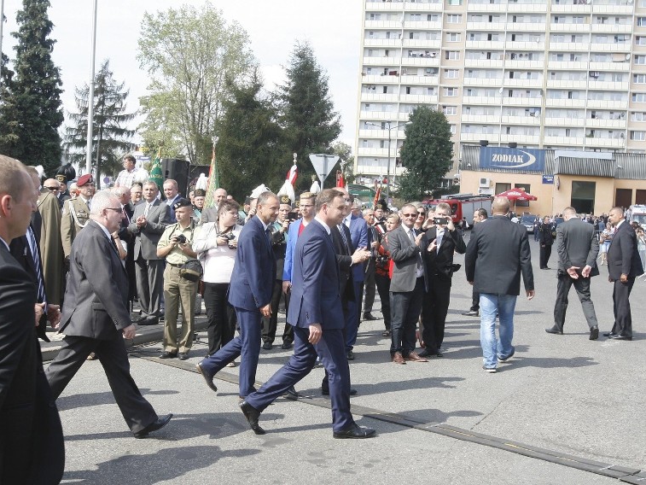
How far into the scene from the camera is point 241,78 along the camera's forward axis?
56650 millimetres

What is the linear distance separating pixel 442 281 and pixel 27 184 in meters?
7.87

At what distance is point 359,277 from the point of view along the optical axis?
1010 cm

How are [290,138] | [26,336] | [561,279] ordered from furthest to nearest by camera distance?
[290,138] > [561,279] > [26,336]

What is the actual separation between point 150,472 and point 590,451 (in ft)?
10.9

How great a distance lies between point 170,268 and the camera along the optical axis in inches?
370

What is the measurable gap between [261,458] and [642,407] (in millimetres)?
4054

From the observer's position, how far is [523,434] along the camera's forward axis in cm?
656

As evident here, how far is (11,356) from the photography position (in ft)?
8.89

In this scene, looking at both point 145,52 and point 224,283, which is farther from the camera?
point 145,52

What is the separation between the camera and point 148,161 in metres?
53.4

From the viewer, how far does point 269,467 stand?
5.43 metres

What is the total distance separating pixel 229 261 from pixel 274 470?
364cm

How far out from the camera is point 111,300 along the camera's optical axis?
5707 millimetres

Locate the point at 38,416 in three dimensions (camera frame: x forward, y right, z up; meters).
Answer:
(3.01, -1.08, -0.66)

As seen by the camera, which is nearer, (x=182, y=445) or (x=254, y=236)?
(x=182, y=445)

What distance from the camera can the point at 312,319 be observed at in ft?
20.3

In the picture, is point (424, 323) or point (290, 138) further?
point (290, 138)

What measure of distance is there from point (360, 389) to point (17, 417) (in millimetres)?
5504

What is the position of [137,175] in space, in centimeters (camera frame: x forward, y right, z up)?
(1603, -375, 136)

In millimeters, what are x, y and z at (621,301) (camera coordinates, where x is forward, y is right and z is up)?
(12339, 4608, -915)

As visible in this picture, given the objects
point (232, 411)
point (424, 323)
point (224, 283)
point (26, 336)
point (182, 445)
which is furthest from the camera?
point (424, 323)

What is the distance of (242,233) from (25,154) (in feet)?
181
